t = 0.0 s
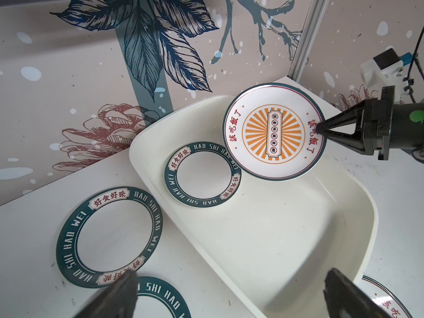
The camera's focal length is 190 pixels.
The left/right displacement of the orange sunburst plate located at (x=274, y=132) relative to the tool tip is three inches right.
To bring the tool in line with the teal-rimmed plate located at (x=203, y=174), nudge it left.
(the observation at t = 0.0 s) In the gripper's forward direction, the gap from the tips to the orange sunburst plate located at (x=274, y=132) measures eleven inches.
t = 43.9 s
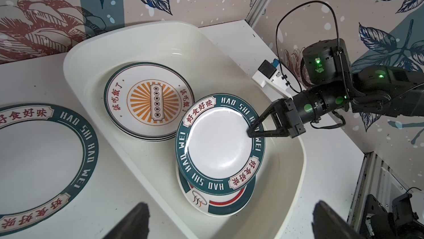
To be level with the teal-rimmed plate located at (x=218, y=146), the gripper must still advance ten inches.
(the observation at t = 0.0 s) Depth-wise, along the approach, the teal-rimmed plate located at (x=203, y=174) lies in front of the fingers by fourteen inches.
